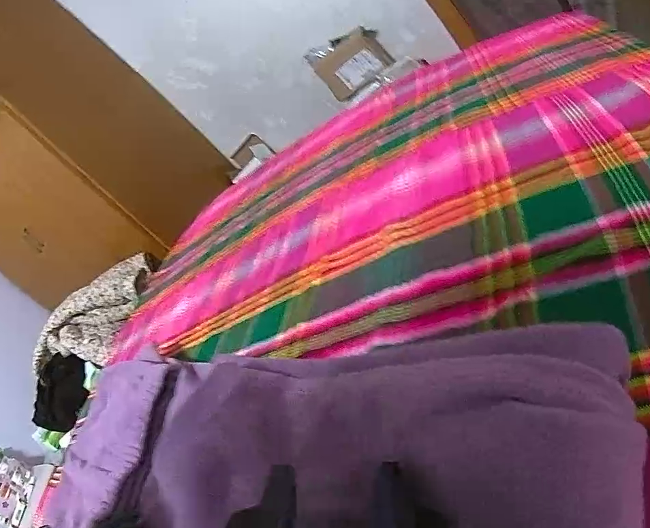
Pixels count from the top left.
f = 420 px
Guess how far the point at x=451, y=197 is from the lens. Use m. 0.254 m
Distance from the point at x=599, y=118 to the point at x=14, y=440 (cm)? 187.1 cm
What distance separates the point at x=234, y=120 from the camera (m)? 1.521 m
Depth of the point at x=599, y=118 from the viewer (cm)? 21.6 cm
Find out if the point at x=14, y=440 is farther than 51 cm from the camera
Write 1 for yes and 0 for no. 1
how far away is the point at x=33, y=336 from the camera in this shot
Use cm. 146.7 cm
